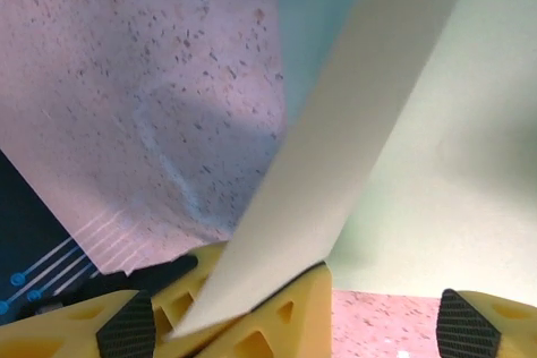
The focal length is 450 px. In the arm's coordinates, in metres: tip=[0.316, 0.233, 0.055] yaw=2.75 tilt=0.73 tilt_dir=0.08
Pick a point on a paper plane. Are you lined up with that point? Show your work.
Paper plane: at (492, 97)
Going straight down, the gripper lands at: (406, 176)
Gap right in the image ≈ 0.014 m
Gap up in the image ≈ 0.034 m
Image right, in the arm's axes = (cos(yaw), sin(yaw)) = (cos(2.75), sin(2.75)) = (-0.924, 0.382)
Image up, in the arm's axes = (-sin(yaw), cos(yaw)) = (-0.382, -0.924)
Move = gap right × image right + gap up × image up = 0.014 × (-0.924, 0.382) + 0.034 × (-0.382, -0.924) = (-0.026, -0.026) m
Goal = tip + move = (0.316, 0.233) + (-0.026, -0.026) = (0.290, 0.207) m
Distance to move = √((-0.026)² + (-0.026)²) = 0.037 m
Lined up (within 0.02 m)? 0.037 ≥ 0.02, so no
